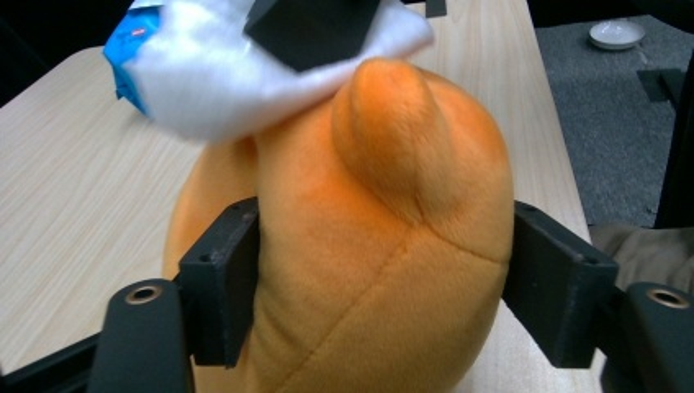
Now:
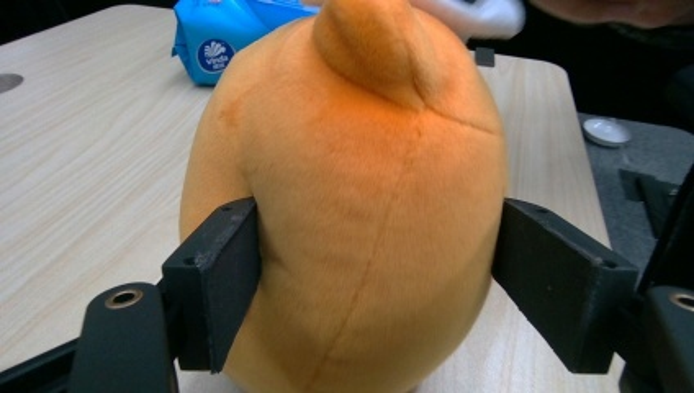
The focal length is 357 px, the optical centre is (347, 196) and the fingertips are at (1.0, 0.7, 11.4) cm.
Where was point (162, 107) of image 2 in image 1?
[123, 151]
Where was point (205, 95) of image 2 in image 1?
[159, 130]
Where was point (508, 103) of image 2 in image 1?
[462, 55]
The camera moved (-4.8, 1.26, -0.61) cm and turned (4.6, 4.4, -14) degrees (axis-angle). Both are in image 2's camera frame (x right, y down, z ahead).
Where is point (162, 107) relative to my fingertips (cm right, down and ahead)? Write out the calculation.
In image 1: (123, 151)
Lens distortion: small
Without the rotation = (123, 151) rotated by (-4.6, -4.4, 14) degrees = (102, 120)
Shift in x = 102 - 162 = -60 px
Pixels from centre = 102 - 347 = -245 px
Depth = (focal length * move right - pixels from centre * move ahead) / shift = (357 * (-4.8) - (-245) * (-0.61)) / (-60) = (-1713.6 - 149.45) / (-60) = -1863.05 / (-60) = 31.1 cm
Right of the camera: about -16.3 cm
Down from the camera: about -7.9 cm
From the fingertips = (right, down, depth) - fingertips = (-16.3, -7.9, 31.1) - (1.0, 0.7, 11.4) = (-17.3, -8.6, 19.7) cm
Between the fingers? no
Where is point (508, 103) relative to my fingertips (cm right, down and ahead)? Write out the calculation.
In image 1: (462, 55)
Lens distortion: small
Without the rotation = (462, 55) rotated by (-4.6, -4.4, 14) degrees = (456, 117)
Shift in x = 456 - 508 = -52 px
Pixels from centre = 456 - 347 = 109 px
Depth = (focal length * move right - pixels from centre * move ahead) / shift = (357 * (-4.8) - 109 * (-0.61)) / (-52) = (-1713.6 - (-66.49)) / (-52) = -1647.11 / (-52) = 31.7 cm
Right of the camera = (x - centre x) * depth / focal length = (508 - 347) * 31.7 / 357 = 14.3 cm
Down from the camera = (y - centre y) * depth / focal length = (103 - 196) * 31.7 / 357 = -8.3 cm
From the fingertips = (right, down, depth) - fingertips = (14.3, -8.3, 31.7) - (1.0, 0.7, 11.4) = (13.3, -9.0, 20.3) cm
Between the fingers? no
